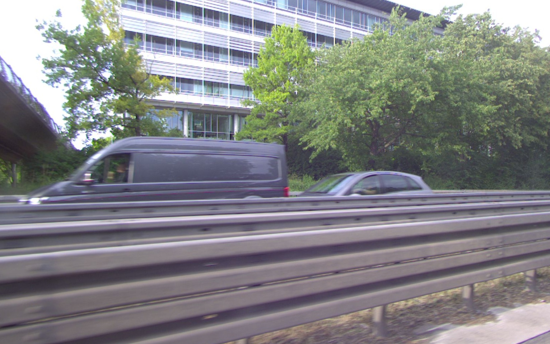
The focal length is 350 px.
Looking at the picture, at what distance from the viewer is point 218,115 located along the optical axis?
39.3 metres

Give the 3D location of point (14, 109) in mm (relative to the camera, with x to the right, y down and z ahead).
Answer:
(-13539, -3130, 19100)

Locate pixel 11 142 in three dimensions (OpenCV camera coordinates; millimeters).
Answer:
(-20412, -2205, 28492)

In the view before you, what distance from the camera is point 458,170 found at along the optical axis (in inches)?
1013

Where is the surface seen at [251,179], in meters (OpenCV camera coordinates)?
(-0.65, 0.21, 10.10)

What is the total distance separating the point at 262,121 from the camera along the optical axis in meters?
25.3

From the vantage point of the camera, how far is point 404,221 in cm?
321

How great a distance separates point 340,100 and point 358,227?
1733 cm

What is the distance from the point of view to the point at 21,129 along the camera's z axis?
74.5ft

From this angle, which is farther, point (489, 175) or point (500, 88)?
point (489, 175)

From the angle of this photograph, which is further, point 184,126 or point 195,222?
point 184,126

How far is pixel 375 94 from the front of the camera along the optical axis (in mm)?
18451

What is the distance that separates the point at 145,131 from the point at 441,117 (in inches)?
797

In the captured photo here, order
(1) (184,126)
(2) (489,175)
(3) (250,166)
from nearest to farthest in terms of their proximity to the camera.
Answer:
(3) (250,166)
(2) (489,175)
(1) (184,126)

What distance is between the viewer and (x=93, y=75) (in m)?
21.4

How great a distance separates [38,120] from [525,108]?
32.7 m

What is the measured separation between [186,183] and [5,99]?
1356 cm

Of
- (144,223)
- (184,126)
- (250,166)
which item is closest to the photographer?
(144,223)

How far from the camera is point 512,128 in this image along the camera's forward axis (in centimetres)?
2680

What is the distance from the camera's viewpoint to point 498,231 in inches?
147

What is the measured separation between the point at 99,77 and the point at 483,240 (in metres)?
23.1

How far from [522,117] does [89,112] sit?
30419 mm

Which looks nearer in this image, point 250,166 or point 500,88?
point 250,166
